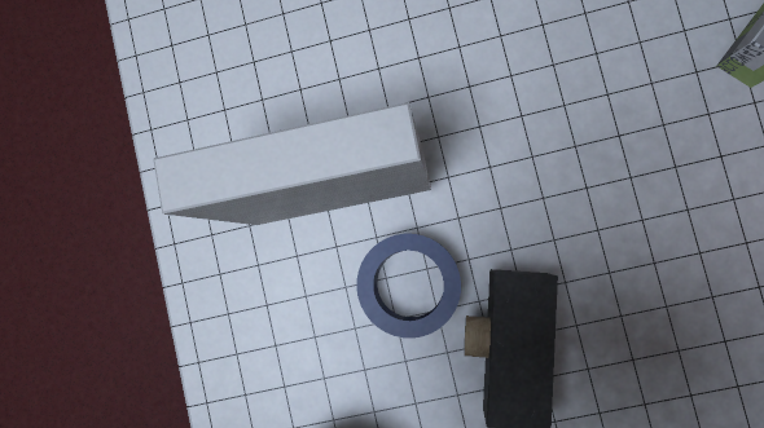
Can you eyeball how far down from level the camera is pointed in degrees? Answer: 84
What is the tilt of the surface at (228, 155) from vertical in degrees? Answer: 90
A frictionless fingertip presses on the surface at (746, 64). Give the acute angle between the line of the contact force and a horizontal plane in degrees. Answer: 0
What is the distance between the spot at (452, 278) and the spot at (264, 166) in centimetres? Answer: 12.6
